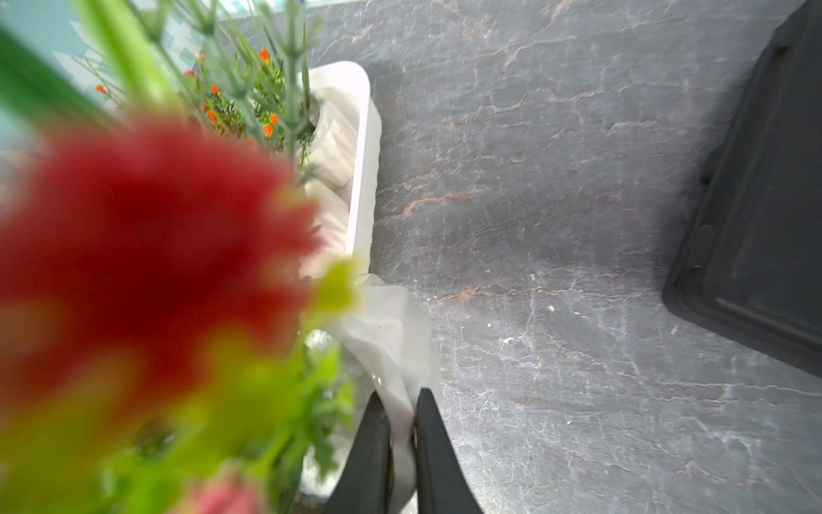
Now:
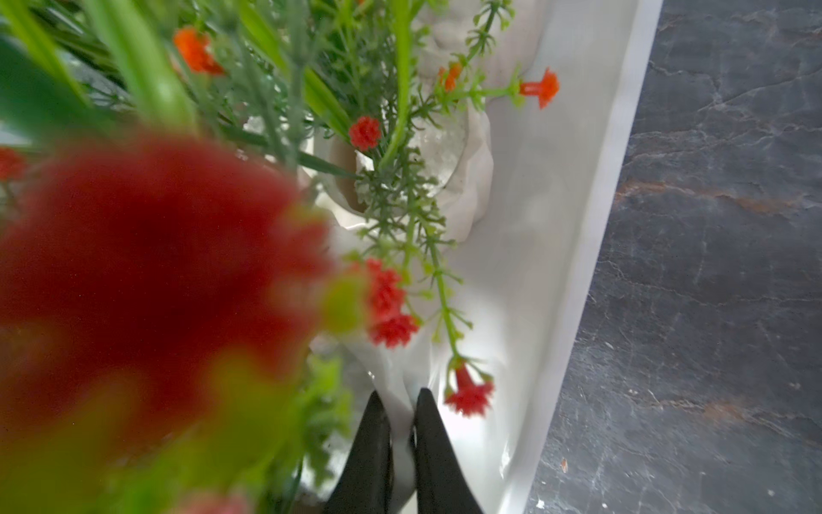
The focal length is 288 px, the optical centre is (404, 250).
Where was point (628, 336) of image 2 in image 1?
[422, 273]
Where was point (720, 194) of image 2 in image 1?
[445, 196]
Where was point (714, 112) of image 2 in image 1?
[437, 162]
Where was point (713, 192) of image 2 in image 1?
[443, 196]
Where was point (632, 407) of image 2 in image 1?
[429, 307]
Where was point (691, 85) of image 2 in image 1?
[427, 153]
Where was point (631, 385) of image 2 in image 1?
[427, 296]
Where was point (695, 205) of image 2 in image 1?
[437, 204]
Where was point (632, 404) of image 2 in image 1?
[429, 305]
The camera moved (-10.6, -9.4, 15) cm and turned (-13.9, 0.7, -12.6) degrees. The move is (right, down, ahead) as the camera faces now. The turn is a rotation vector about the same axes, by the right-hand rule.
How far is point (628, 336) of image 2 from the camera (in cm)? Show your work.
Match in image 1: (422, 273)
Lens distortion: small
Without the rotation = (422, 273) rotated by (13.9, -0.7, 12.6) degrees = (421, 206)
Shift in x = 421 - 628 = -207 px
Pixels from centre = 421 - 404 = 17 px
Depth = (focal length × move right - pixels from centre × move ahead) / shift = (288 × (-10.6) - 17 × 15) / (-207) = (-3052.8 - 255) / (-207) = -3307.8 / (-207) = 16.0 cm
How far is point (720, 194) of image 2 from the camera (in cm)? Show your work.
Match in image 1: (445, 196)
Lens distortion: small
Without the rotation = (445, 196) rotated by (13.9, -0.7, 12.6) degrees = (464, 131)
Shift in x = 464 - 720 = -256 px
Pixels from centre = 464 - 404 = 60 px
Depth = (focal length × move right - pixels from centre × move ahead) / shift = (288 × (-10.6) - 60 × 15) / (-256) = (-3052.8 - 900) / (-256) = -3952.8 / (-256) = 15.4 cm
